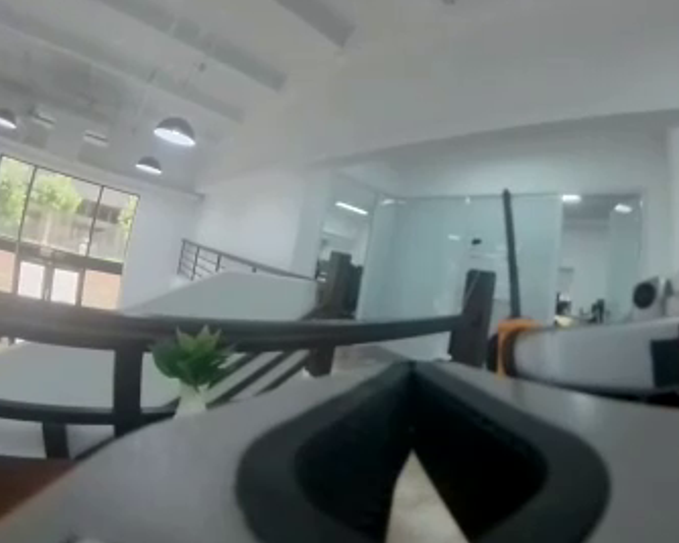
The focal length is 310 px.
1. Tell me the distance from the camera to point (186, 171).
A: 3.8 meters
B: 11.3 meters
C: 6.6 meters
C: 6.6 meters
2. Estimate, in the real 3D scene, the distance from point (157, 275) to point (448, 51).
A: 4.0 meters
B: 13.3 meters
C: 24.1 meters
D: 7.3 meters
D: 7.3 meters
3. I need to know: is point (157, 275) nearer the camera than point (411, 167) is?
A: No
B: Yes
A: No
4. How far away from the viewer does point (183, 232) sit?
A: 11.5 meters
B: 7.0 meters
C: 2.6 meters
D: 4.3 meters
B: 7.0 meters
5. What's the depth of point (448, 51) in this frame?
A: 3.1 meters
B: 4.9 meters
C: 2.0 meters
C: 2.0 meters
6. How much distance separates the camera from point (623, 275)?
A: 5.2 meters
B: 2.8 meters
C: 9.8 meters
D: 1.5 meters
B: 2.8 meters
7. Are the camera and point (305, 293) separated by more than 1.8 meters?
A: Yes
B: No
A: Yes
8. Report the point-to-point distance between point (186, 171) and point (183, 232).
A: 1.4 meters
B: 2.0 meters
A: 1.4 meters
